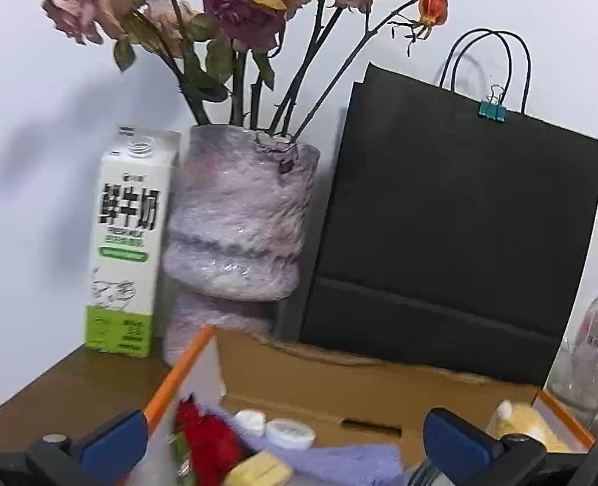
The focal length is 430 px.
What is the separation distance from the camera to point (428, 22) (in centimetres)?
25.2

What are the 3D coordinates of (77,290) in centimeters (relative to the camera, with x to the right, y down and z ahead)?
(-29.7, 5.6, 52.6)

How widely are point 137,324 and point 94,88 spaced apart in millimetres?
314

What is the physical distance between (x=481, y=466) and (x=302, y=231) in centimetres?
32.9

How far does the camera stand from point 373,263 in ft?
1.259

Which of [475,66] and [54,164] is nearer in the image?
[475,66]

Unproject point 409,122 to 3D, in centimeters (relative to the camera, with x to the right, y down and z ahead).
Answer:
(10.0, -11.2, 37.6)

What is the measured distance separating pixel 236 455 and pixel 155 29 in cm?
33.0

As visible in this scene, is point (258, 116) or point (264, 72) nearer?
point (264, 72)

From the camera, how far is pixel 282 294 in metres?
0.395

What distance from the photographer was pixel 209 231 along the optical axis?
1.204ft

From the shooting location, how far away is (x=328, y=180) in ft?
1.563

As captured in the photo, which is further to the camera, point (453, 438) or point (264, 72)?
point (264, 72)

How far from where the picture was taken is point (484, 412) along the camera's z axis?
0.371 metres

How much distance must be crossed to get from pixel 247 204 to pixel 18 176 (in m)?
0.383

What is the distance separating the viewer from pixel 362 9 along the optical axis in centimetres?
31.5

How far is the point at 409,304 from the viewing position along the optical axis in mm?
385

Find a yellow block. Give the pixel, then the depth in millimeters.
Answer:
[259,477], 198 millimeters
